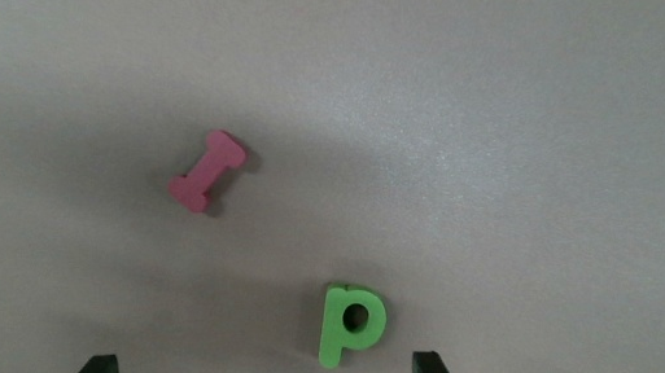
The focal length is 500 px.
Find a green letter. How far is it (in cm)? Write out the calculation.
Position in the image: (341, 334)
Edge pixels: (323, 324), (383, 332)
Span in the image = sqrt((383 - 323)**2 + (332 - 324)**2) = 61 px
True span ~ 2.3 cm
Depth = focal length * true span / span in the image = 500 * 2.3 / 61 = 18.9 cm
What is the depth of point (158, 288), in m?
0.202
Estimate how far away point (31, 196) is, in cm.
20.2
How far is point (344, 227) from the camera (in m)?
0.199
